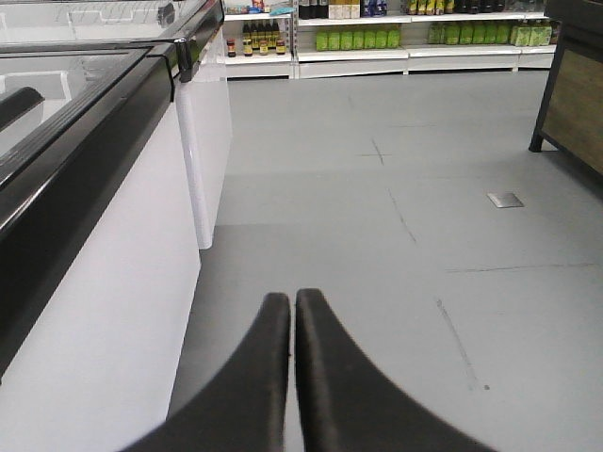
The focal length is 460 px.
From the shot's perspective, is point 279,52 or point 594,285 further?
point 279,52

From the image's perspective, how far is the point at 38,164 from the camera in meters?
0.41

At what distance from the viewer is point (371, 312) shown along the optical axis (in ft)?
4.62

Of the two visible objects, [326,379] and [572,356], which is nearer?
[326,379]

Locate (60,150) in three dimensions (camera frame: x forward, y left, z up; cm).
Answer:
(44.2, 21.6, 5.2)

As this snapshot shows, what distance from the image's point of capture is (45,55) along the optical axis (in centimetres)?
86.5

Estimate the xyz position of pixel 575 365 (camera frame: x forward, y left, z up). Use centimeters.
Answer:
(121.6, -74.2, -41.8)

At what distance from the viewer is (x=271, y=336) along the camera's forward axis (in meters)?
0.09

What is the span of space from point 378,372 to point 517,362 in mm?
1352

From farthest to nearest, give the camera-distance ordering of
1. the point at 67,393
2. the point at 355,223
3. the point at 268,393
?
the point at 355,223
the point at 67,393
the point at 268,393

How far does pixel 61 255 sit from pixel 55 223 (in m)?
0.03

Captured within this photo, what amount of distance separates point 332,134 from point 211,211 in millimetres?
1601

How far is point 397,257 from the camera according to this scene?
5.383 feet

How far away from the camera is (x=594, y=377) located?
3.874ft

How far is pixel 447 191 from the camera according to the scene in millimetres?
2052

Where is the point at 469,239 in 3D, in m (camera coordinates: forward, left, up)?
(1.730, -0.666, -0.127)

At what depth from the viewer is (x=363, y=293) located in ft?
4.87

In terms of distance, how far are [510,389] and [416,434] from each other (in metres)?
1.29

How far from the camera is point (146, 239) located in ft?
2.21

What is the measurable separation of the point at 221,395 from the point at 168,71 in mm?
806

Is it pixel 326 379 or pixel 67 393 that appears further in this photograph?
pixel 67 393

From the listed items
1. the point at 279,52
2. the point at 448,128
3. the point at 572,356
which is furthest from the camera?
the point at 279,52
